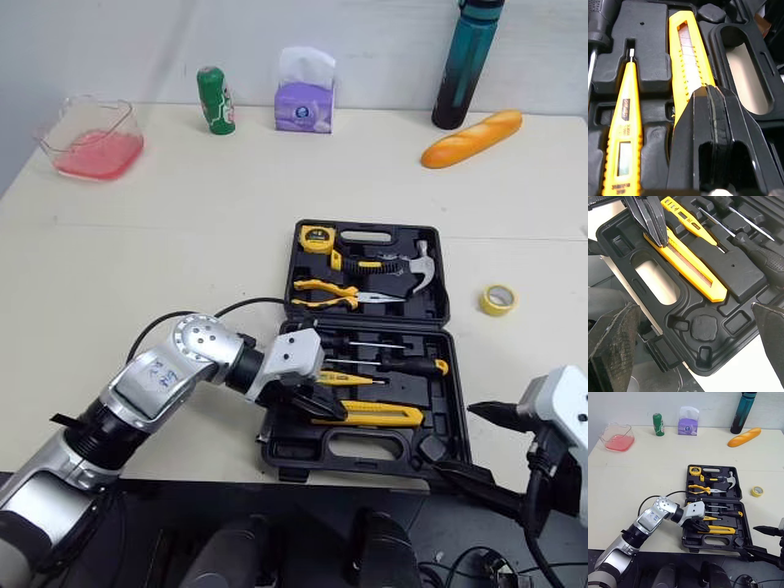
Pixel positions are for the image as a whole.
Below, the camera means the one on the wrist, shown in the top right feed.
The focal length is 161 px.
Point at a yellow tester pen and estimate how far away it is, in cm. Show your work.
Location: (622, 135)
Opposite edges: (611, 121), (641, 124)
Size in pixels = √((641 - 611)² + (124 - 121)²) = 30 px
Real size ≈ 1.6 cm
Distance = focal length × real size / size in pixels = 161 × 1.6 / 30 = 8.6 cm
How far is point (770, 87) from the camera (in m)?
0.115
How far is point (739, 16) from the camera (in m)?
0.159
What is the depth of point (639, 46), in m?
0.115
